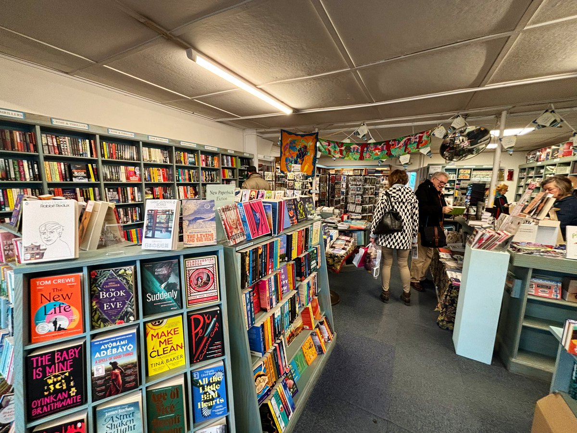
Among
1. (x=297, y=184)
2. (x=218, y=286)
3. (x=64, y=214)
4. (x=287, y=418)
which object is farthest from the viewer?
(x=297, y=184)

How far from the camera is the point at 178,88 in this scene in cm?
324

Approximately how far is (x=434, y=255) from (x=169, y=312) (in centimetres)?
440

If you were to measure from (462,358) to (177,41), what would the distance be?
13.6 ft

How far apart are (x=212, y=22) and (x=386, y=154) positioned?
3.68 metres

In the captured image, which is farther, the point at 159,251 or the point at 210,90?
the point at 210,90

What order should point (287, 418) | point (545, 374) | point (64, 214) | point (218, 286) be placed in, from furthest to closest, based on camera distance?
point (545, 374) → point (287, 418) → point (218, 286) → point (64, 214)

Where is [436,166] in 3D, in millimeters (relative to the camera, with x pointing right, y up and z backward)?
(5436, 1848, -8133)

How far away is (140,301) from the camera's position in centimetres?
102

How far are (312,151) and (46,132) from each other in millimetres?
4176

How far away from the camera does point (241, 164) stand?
19.5 ft

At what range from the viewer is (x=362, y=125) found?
4316 millimetres

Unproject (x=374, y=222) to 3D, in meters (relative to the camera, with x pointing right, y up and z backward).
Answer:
(1.19, -0.09, -3.05)

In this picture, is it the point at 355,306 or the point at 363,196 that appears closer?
the point at 355,306

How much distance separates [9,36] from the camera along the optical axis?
2.10m

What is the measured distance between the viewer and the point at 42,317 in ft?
2.84

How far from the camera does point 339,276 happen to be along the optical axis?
164 inches

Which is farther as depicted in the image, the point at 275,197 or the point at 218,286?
the point at 275,197

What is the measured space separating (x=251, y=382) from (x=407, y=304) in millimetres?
2755

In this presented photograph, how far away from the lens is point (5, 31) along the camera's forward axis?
2.01 meters

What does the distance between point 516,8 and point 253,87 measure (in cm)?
255

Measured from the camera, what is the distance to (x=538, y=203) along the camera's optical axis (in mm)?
2139

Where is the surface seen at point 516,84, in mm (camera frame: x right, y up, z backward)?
(2788, 1611, -2709)
